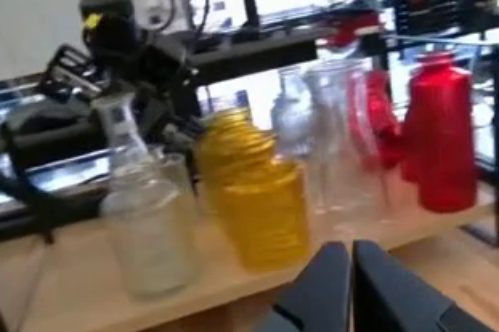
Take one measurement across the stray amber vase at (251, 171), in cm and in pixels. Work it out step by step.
Real span: about 13.6 cm
Opposite edges: (237, 109), (273, 268)
Span in pixels = sqrt((273 - 237)^2 + (268 - 109)^2) = 163 px
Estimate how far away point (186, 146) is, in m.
0.59
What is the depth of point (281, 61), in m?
1.15
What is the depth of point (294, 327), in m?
0.07
